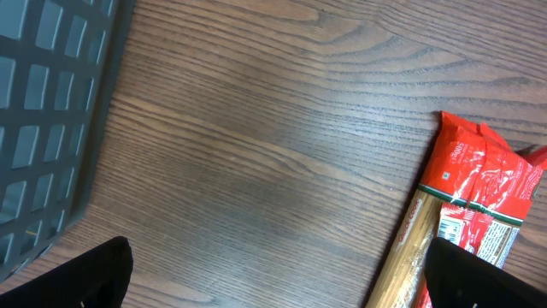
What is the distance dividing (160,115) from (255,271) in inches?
6.84

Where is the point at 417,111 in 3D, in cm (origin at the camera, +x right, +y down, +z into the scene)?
(12.5, -3.8, 24.2)

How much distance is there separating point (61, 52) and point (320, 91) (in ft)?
0.623

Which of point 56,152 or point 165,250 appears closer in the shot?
point 56,152

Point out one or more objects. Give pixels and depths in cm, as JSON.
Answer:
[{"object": "pasta packet", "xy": [467, 231], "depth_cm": 20.7}, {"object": "basket wall", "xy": [43, 111], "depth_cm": 17.3}]

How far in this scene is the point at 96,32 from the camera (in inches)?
7.88

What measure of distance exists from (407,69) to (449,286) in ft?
0.674

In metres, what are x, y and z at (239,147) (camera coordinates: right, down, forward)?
(-0.032, -0.007, 0.256)

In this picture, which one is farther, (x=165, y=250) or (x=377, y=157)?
(x=165, y=250)

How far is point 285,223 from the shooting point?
0.260m

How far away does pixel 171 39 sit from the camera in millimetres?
252

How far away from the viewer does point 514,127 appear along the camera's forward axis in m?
0.237

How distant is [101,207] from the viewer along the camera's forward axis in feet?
0.892

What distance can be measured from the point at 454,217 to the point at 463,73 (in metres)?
0.124

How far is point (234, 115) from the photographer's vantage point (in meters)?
0.254

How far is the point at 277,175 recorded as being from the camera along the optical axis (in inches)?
10.10

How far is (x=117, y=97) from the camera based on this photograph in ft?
0.853
